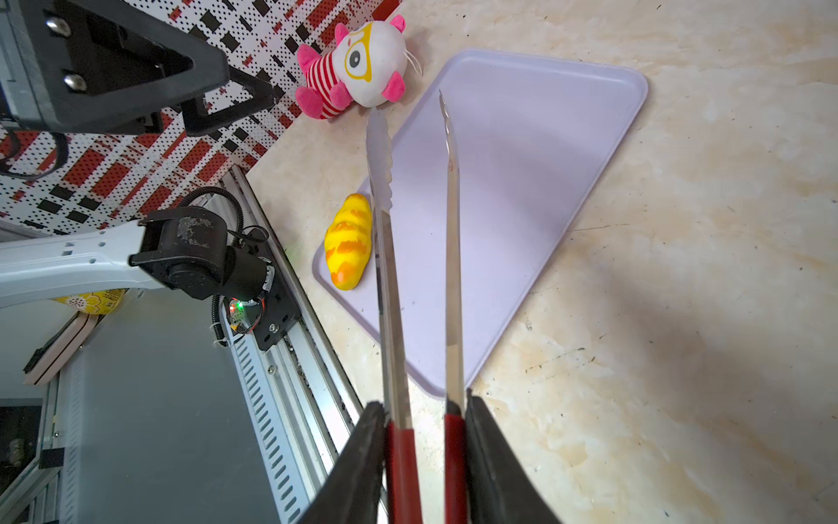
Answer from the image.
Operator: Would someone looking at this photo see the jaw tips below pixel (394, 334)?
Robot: yes
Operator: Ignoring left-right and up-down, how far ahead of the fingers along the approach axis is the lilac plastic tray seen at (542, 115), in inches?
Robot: 12.5
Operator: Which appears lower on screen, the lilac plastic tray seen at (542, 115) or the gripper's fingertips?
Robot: the gripper's fingertips
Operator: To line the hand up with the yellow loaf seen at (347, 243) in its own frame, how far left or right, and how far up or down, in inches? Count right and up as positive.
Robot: (-3.5, -2.3)
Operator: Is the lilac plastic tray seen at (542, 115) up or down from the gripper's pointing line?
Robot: up
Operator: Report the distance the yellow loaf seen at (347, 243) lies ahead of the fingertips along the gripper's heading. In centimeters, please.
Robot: 26.4
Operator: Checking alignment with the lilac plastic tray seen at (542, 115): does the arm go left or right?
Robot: right
